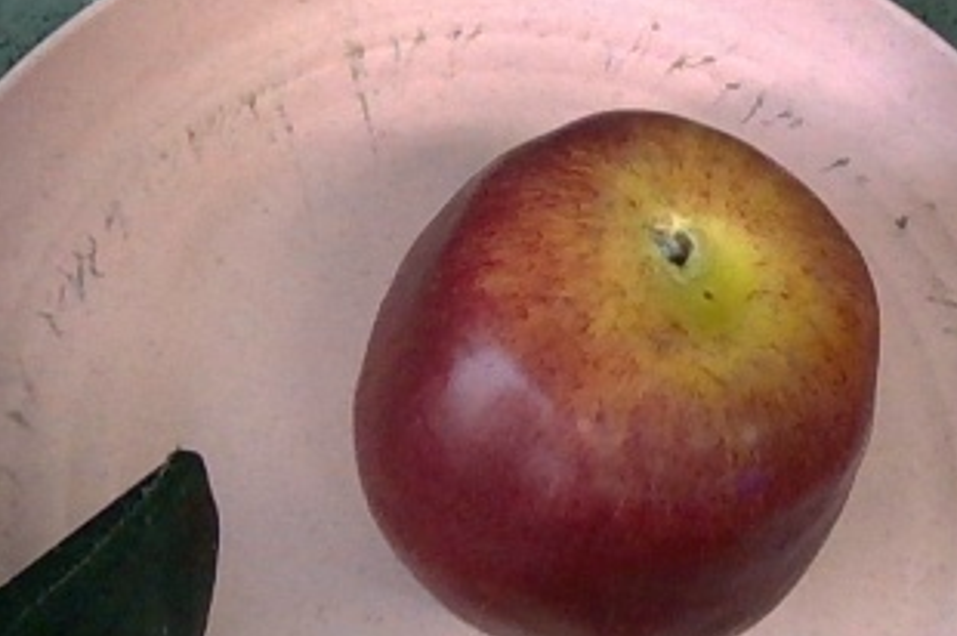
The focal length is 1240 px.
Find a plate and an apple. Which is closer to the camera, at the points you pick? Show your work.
Plate: at (140, 260), depth ≈ 23.1 cm
Apple: at (622, 375), depth ≈ 15.5 cm
Comparison: 15.5 < 23.1
Closer: apple
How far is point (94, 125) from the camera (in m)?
0.231
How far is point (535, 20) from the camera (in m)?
0.267
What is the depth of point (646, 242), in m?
0.166
